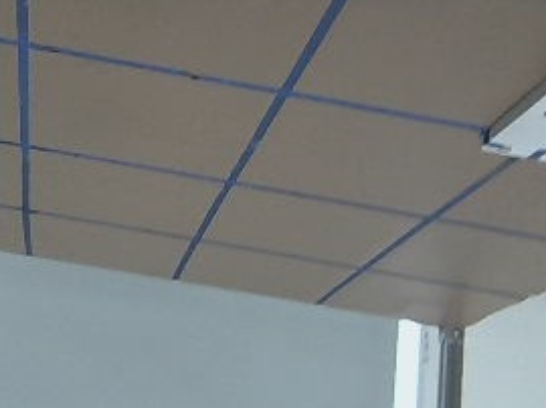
Roughly how much farther back than pixel (237, 108) is pixel (174, 247)?
A. 0.9 m
B. 0.2 m
C. 0.4 m
D. 0.1 m
=> C
